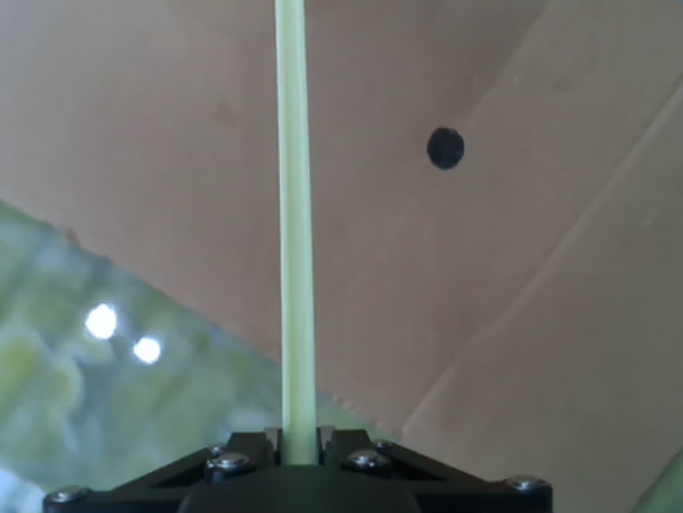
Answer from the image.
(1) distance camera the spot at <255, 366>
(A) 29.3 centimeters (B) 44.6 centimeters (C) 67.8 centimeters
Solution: B
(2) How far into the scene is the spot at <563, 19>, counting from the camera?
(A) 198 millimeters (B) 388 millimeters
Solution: B
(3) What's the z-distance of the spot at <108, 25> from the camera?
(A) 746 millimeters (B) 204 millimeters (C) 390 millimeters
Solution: C
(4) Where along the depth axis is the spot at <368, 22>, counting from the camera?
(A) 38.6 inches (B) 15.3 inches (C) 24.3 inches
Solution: B
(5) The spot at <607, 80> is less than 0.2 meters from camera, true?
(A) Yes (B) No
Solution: B
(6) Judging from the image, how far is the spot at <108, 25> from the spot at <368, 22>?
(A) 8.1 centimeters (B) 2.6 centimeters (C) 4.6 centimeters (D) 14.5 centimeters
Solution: D
